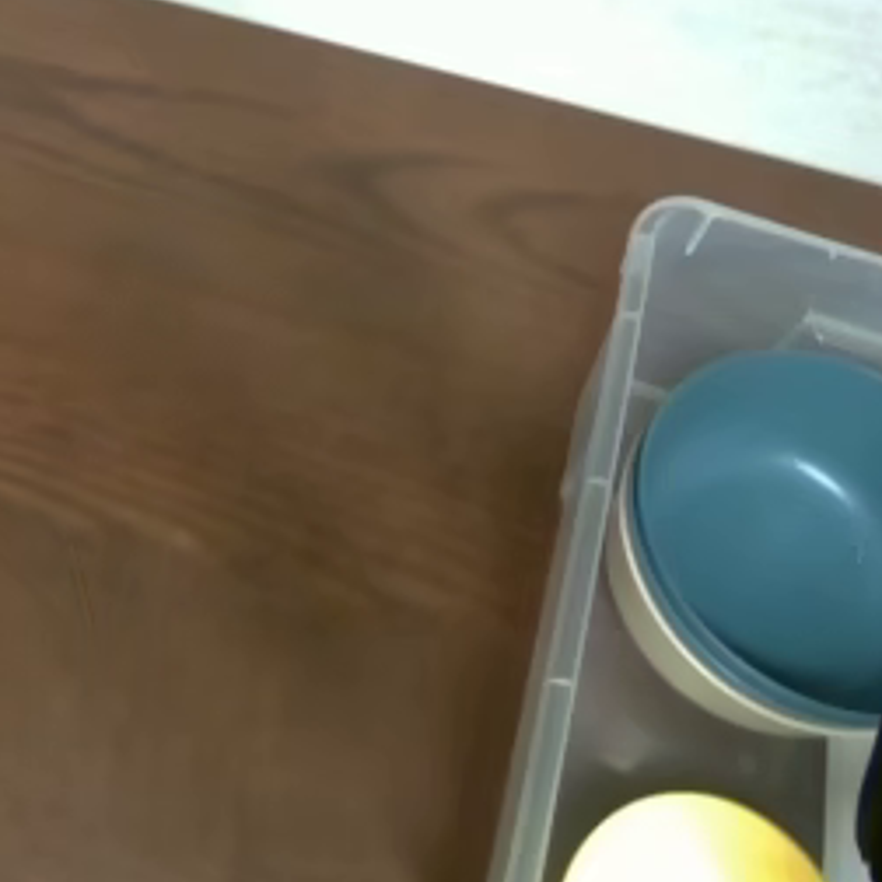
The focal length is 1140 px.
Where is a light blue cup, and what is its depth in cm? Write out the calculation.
Position in the image: (824, 551)
Edges: (820, 355), (820, 733)
Size in the image = 733 - 355 = 378 px
Physical size ≈ 16.0 cm
Depth = focal length · physical size / size in the image = 1140 · 16.0 / 378 = 48.3 cm
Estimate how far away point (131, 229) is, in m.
0.633
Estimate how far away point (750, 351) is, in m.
0.492
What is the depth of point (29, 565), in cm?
53.0
